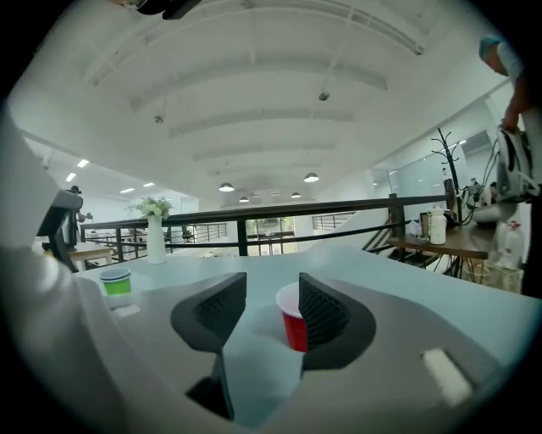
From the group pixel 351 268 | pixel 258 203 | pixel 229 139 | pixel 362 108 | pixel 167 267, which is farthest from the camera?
pixel 258 203

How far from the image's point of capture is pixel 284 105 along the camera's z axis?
2.816 m

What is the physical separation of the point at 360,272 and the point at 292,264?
0.254 m

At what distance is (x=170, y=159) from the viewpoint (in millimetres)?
3601

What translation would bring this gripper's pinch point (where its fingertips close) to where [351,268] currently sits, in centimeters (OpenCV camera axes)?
(27.3, 13.7, 26.0)

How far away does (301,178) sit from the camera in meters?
6.446

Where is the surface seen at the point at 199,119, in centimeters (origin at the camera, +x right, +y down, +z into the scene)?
(-200.3, -252.3, 282.2)

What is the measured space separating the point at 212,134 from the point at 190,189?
2.703 metres

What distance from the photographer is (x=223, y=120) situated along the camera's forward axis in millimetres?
3087

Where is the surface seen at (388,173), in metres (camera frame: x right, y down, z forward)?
(4.246, -1.381, 3.623)

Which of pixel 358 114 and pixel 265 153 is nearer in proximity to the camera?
pixel 358 114

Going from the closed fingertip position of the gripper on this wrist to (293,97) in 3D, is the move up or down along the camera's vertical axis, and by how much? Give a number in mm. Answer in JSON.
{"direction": "up", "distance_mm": 2875}

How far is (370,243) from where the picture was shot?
2.370 meters

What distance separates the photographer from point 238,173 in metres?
5.924

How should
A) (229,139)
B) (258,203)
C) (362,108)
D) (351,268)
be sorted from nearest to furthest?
(351,268) < (362,108) < (229,139) < (258,203)

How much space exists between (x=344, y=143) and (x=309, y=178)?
1929mm

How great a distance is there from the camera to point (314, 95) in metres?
2.432

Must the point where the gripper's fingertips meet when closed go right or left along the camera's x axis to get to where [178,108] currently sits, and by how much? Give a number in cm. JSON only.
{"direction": "left", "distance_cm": 227.1}

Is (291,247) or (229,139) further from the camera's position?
(291,247)

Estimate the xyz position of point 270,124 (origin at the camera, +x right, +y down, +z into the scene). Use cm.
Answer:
(-4.0, -261.8, 342.7)

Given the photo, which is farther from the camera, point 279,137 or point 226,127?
point 279,137

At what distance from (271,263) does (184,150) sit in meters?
5.211

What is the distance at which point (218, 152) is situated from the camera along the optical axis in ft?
14.613

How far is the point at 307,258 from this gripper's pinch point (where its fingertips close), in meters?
0.498

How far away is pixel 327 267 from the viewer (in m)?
0.419

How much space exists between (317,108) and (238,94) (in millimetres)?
2108

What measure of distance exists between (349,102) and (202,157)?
529.2 centimetres
